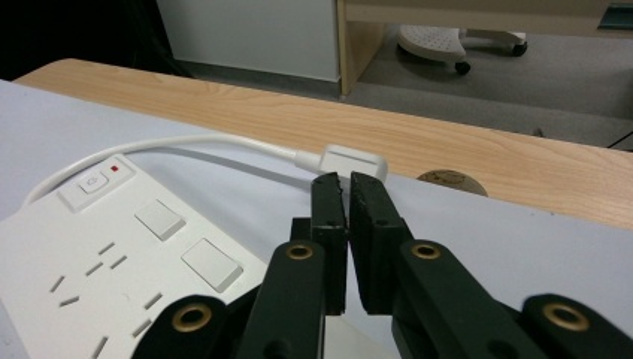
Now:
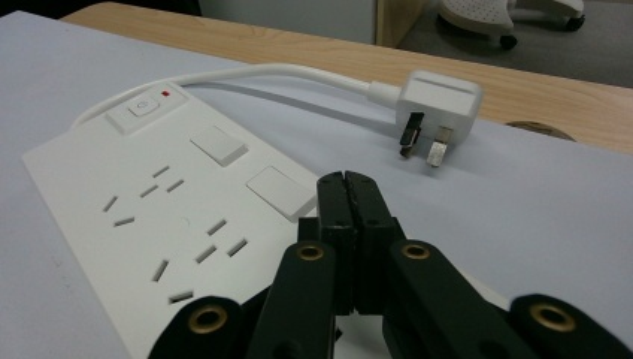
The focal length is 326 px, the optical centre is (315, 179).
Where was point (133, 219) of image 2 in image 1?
[78, 298]
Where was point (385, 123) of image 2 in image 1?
hidden
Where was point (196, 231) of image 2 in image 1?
[134, 306]
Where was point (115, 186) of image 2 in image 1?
[63, 265]
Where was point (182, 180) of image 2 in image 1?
[125, 256]
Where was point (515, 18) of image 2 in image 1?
[468, 46]
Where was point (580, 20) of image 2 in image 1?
[523, 46]
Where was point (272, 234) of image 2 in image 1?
hidden
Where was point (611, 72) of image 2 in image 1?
[554, 93]
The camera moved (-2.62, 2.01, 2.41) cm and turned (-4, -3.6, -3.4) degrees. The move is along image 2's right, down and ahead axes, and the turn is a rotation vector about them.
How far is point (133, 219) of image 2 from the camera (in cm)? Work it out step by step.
Same point in image 1: (78, 298)
Lens distortion: small
Corrected for the turn = (78, 298) rotated by (4, 3.6, 3.4) degrees = (107, 256)
Disparity in y = 256 - 219 = 37 px
Pixels from centre = 256 - 179 = 77 px
Depth = (focal length × move down - pixels from centre × move ahead) / disparity = (326 × 2.01 - 77 × 2.41) / 37 = (655.26 - 185.57) / 37 = 469.69 / 37 = 12.7 cm
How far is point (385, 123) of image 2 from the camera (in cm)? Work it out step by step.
Same point in image 1: hidden, so can't triangulate
Depth ≈ 18.6 cm
